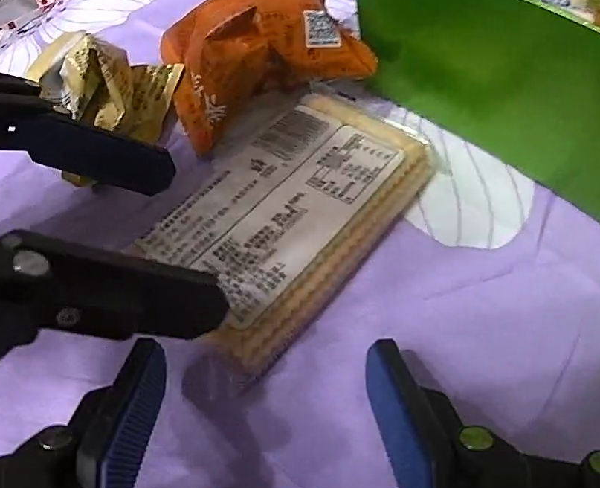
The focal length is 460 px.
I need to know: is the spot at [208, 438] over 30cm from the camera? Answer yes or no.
No.
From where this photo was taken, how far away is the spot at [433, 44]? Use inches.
6in.
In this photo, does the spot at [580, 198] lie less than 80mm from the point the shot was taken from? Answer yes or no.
No.
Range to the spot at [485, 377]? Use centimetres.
12cm.
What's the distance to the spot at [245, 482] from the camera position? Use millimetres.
111mm.
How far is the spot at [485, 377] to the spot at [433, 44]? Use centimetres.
12cm.
